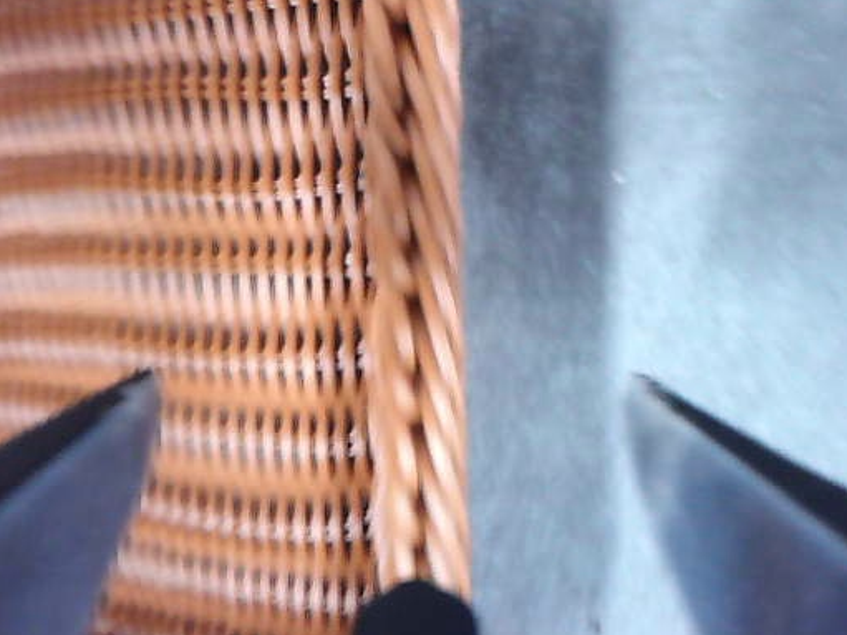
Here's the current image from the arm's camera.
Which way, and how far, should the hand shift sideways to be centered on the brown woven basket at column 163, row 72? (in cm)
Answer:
6.1 to the left
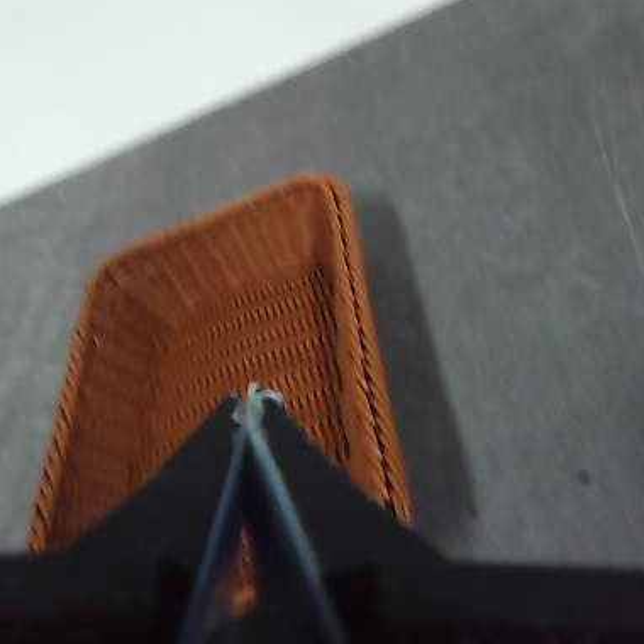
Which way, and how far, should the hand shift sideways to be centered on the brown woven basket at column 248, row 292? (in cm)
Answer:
0.4 to the left
